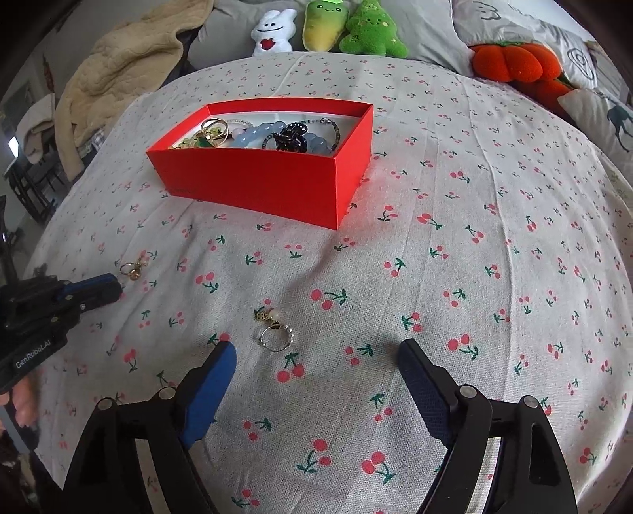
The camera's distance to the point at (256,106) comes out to 7 inches.
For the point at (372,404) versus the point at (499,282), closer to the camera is the point at (372,404).
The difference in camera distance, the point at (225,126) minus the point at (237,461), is 4 inches.
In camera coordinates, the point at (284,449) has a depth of 3 inches.
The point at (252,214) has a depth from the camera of 7 inches.
